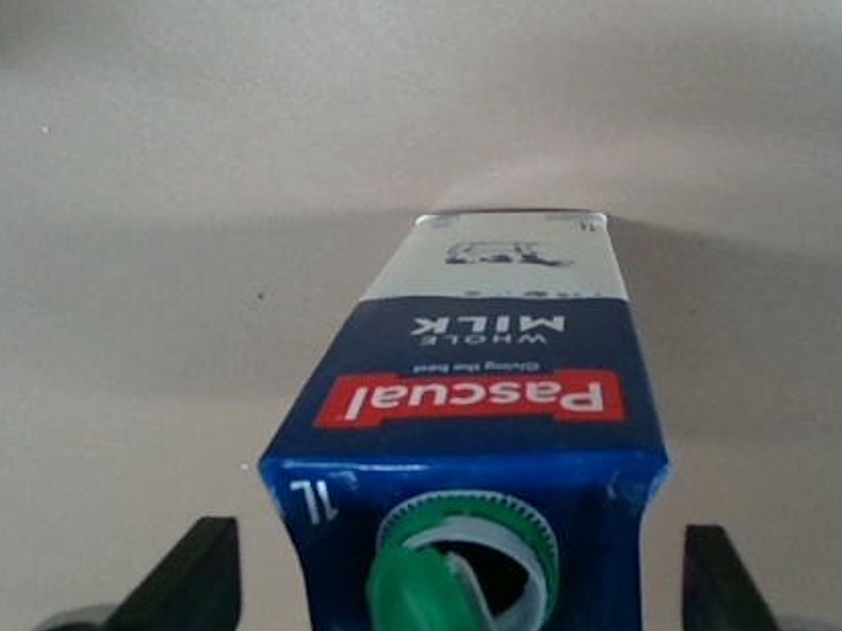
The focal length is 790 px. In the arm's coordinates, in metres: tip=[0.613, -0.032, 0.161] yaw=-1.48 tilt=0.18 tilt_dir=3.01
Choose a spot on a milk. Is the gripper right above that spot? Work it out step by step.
Milk: pixel (473, 449)
Going straight down, the gripper lands at: (501, 322)
Gap right in the image ≈ 0.006 m (as if seen from straight overhead; perspective puts the point's pixel left of the landing spot)
Gap up in the image ≈ 0.042 m (as if seen from straight overhead; perspective puts the point's pixel below the landing spot)
Image right, in the arm's axes = (cos(yaw), sin(yaw)) = (cos(-1.48), sin(-1.48)) = (0.091, -0.996)
Image up, in the arm's axes = (-sin(yaw), cos(yaw)) = (0.996, 0.091)
Move = gap right × image right + gap up × image up = 0.006 × (0.091, -0.996) + 0.042 × (0.996, 0.091) = (0.042, -0.002) m
Target = tip + move = (0.613, -0.032) + (0.042, -0.002) = (0.655, -0.034) m
Length of the move = √(0.042² + (-0.002)²) = 0.042 m
Lined up (within 0.02 m)? 0.042 ≥ 0.02, so no
